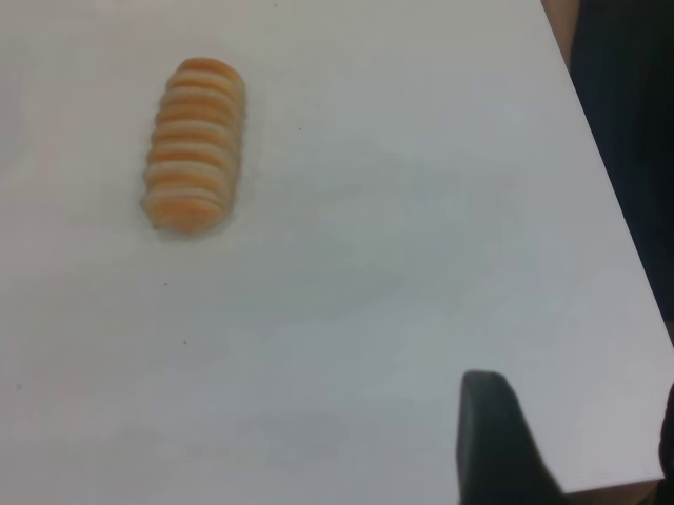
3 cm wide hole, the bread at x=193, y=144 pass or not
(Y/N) N
